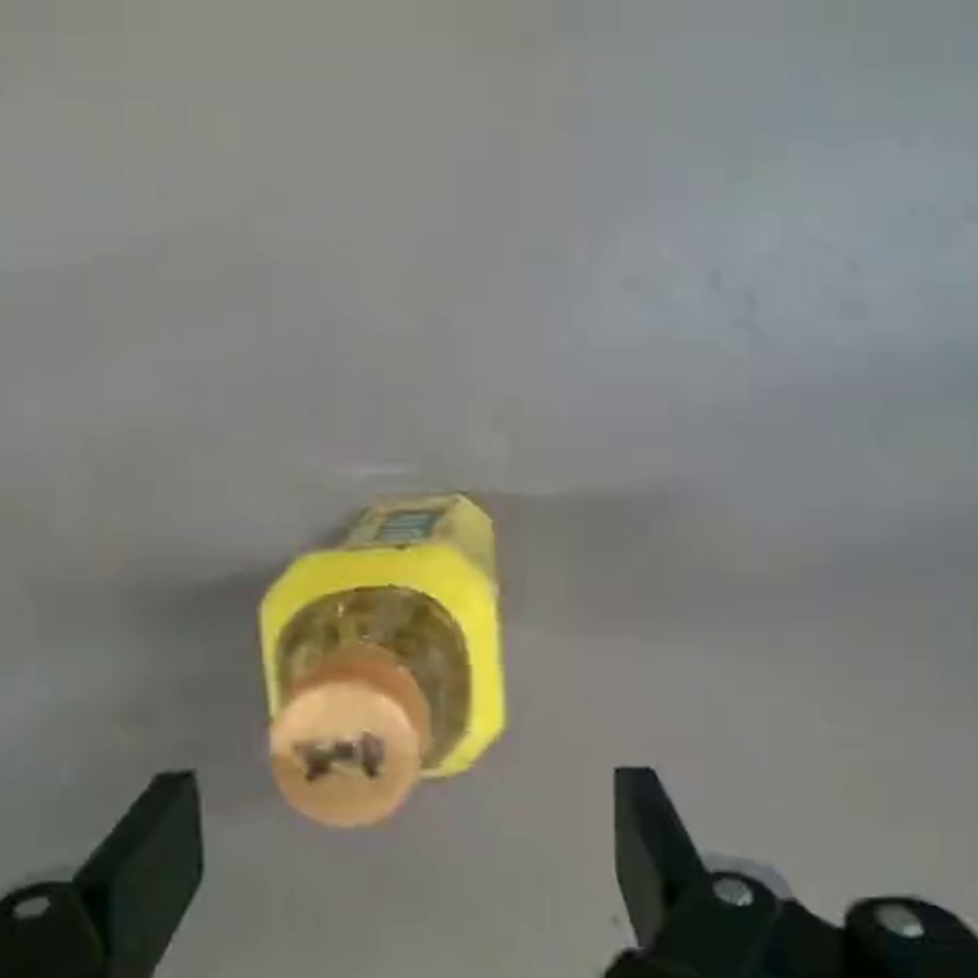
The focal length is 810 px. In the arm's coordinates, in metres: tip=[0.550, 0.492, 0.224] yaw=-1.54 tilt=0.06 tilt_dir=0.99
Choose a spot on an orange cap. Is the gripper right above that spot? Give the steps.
Orange cap: at (351, 731)
Going straight down, the gripper lands at: (413, 783)
Gap right in the image ≈ -0.012 m
Gap up in the image ≈ 0.012 m
Image right, in the arm's axes = (cos(yaw), sin(yaw)) = (cos(-1.54), sin(-1.54)) = (0.031, -1.000)
Image up, in the arm's axes = (-sin(yaw), cos(yaw)) = (1.000, 0.031)
Move = gap right · image right + gap up · image up = -0.012 · (0.031, -1.000) + 0.012 · (1.000, 0.031) = (0.012, 0.012) m
Target = tip + move = (0.550, 0.492) + (0.012, 0.012) = (0.562, 0.504) m
Length of the move = √(0.012² + 0.012²) = 0.017 m
Lined up (within 0.02 m)? 0.017 < 0.02, so yes
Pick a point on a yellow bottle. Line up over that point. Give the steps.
Yellow bottle: at (378, 623)
Going straight down, the gripper lands at: (413, 783)
Gap right in the image ≈ -0.011 m
Gap up in the image ≈ 0.025 m
Image right, in the arm's axes = (cos(yaw), sin(yaw)) = (cos(-1.54), sin(-1.54)) = (0.031, -1.000)
Image up, in the arm's axes = (-sin(yaw), cos(yaw)) = (1.000, 0.031)
Move = gap right · image right + gap up · image up = -0.011 · (0.031, -1.000) + 0.025 · (1.000, 0.031) = (0.025, 0.012) m
Target = tip + move = (0.550, 0.492) + (0.025, 0.012) = (0.575, 0.504) m
Length of the move = √(0.025² + 0.012²) = 0.028 m
Lined up before the move (within 0.02 m)? 0.028 ≥ 0.02, so no
